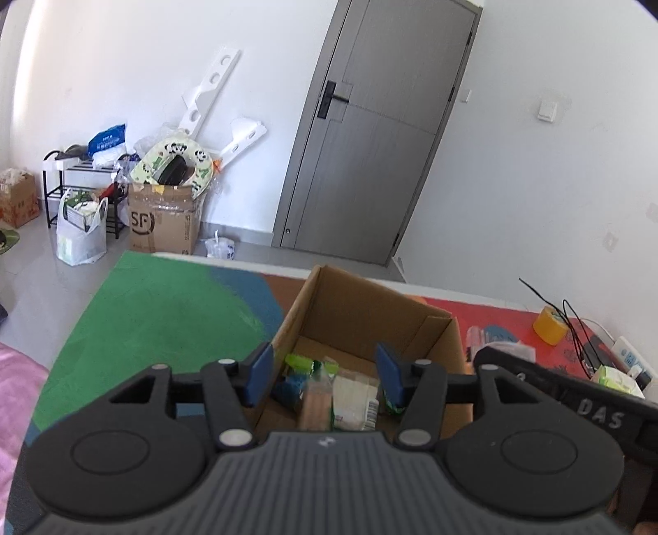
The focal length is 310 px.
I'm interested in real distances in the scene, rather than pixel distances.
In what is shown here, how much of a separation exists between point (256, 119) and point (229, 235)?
0.765 m

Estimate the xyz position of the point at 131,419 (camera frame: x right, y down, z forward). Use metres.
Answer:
(-0.047, 0.035, 0.058)

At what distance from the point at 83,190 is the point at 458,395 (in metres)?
1.969

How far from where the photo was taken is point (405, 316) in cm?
31.3

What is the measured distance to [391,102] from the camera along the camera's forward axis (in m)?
1.605

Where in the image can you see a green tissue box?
(613,379)

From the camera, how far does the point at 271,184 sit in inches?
70.80

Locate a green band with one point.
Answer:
[300,363]

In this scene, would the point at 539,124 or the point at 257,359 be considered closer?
the point at 257,359

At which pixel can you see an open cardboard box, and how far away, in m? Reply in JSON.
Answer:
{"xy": [358, 305], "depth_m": 0.320}

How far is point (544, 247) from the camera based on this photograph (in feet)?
3.115

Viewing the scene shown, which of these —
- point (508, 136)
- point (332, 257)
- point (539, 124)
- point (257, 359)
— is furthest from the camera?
point (332, 257)

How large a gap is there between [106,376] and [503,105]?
175.3 centimetres

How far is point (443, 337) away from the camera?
0.304m

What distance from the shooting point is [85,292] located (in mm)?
1180

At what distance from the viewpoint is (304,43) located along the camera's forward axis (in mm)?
1346

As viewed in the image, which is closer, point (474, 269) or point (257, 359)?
point (257, 359)

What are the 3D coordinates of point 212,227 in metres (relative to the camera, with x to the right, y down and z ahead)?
(-0.734, -0.313, 1.879)

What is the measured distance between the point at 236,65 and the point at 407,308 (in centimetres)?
169.6

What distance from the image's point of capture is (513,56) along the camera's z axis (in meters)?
1.056
